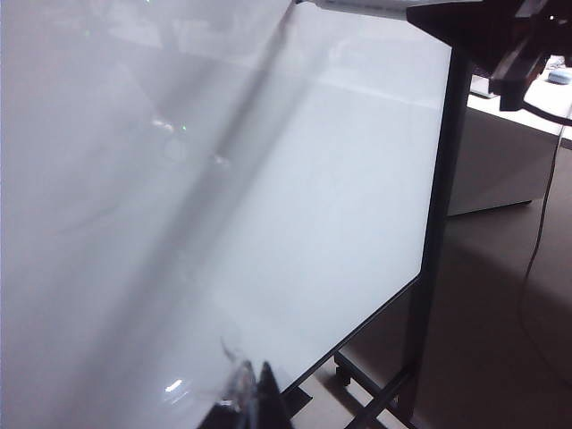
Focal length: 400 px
- Depth of the point at (411, 392) from the viewer? Say it as you would aloud.
- One hundred five centimetres
- What is the depth value of the point at (186, 278)? Say it as you would aloud.
- Thirty-eight centimetres
- Which object has the greater depth, the point at (6, 380) or the point at (182, 390)?
- The point at (182, 390)
